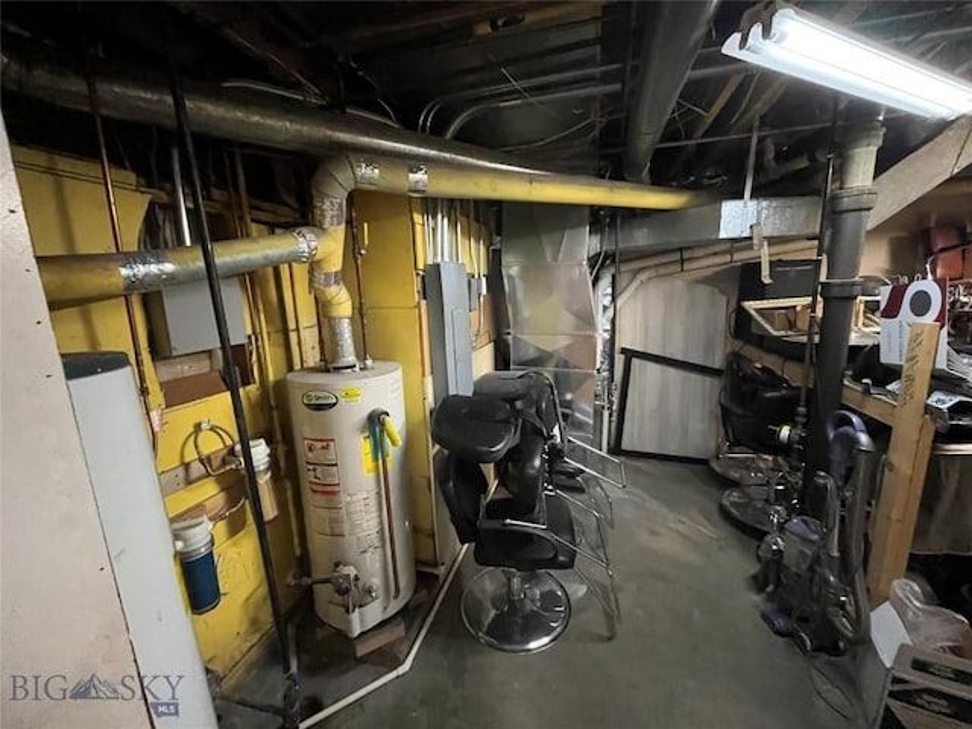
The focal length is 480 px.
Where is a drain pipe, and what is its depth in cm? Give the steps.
Position in the image: (843, 280)
Edge pixels: (810, 504), (864, 125)
Span in pixels = √((864 − 810)² + (504 − 125)²) = 383 px
Real span ≈ 172.1 cm
Depth = focal length × real span / span in pixels = 480 × 172.1 / 383 = 215.7 cm
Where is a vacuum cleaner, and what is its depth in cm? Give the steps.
Position in the image: (823, 550)
Edge pixels: (805, 650), (851, 413)
Span in pixels = √((851 − 805)² + (650 − 413)²) = 241 px
Real span ≈ 98.7 cm
Depth = focal length × real span / span in pixels = 480 × 98.7 / 241 = 196.6 cm
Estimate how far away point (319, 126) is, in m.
1.583
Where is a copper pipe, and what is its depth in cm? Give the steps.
Position in the image: (388, 503)
Edge pixels: (380, 419), (397, 599)
Span in pixels = √((397 − 380)² + (599 − 419)²) = 181 px
Real span ≈ 74.7 cm
Depth = focal length × real span / span in pixels = 480 × 74.7 / 181 = 198.1 cm
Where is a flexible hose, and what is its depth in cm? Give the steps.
Position in the image: (857, 549)
Edge pixels: (855, 643), (858, 451)
Span in pixels = √((858 − 855)² + (643 − 451)²) = 192 px
Real span ≈ 74.8 cm
Depth = focal length × real span / span in pixels = 480 × 74.8 / 192 = 187.0 cm
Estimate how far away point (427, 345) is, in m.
2.328
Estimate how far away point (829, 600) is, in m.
1.903
